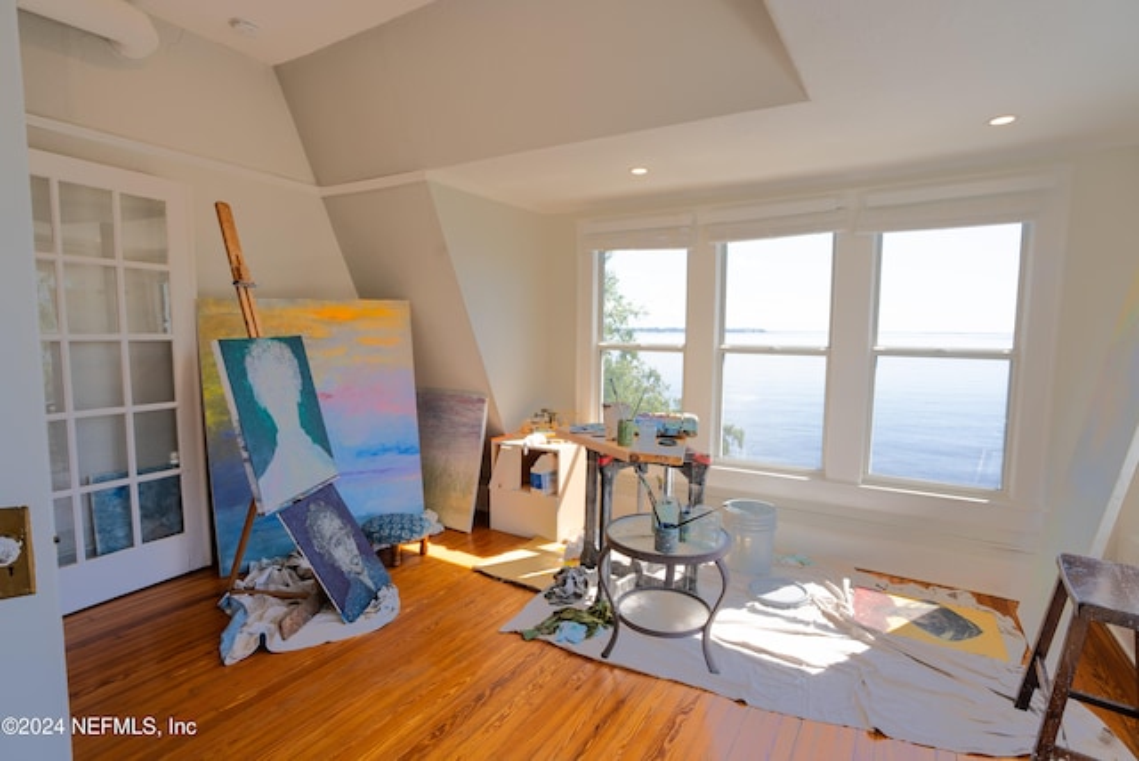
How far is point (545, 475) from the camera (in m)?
3.76
